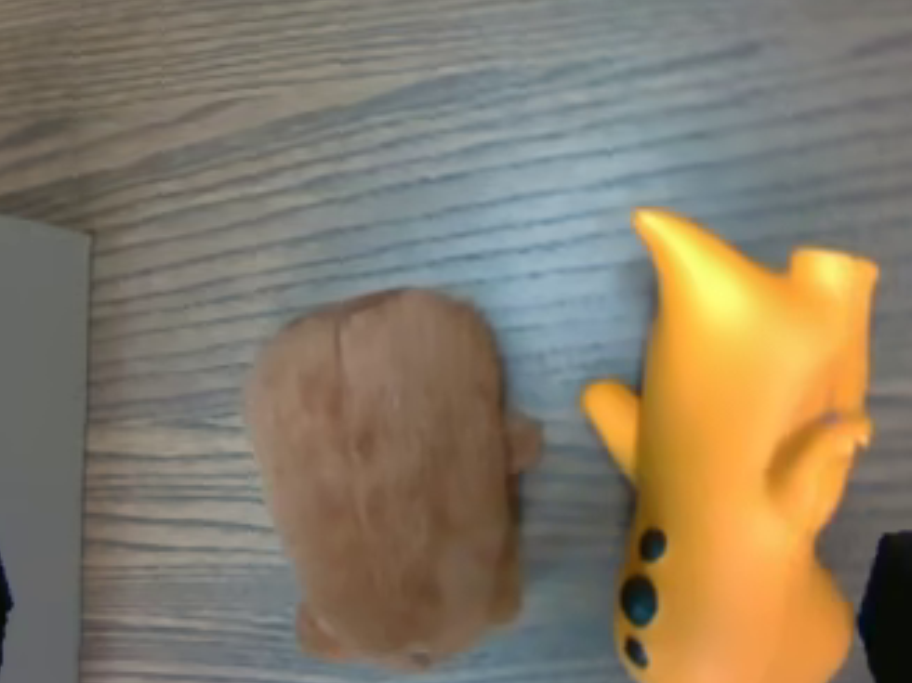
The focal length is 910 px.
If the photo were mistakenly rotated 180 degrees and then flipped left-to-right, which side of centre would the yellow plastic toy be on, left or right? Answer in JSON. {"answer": "right"}
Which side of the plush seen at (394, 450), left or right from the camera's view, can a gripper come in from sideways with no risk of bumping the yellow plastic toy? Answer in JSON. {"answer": "left"}
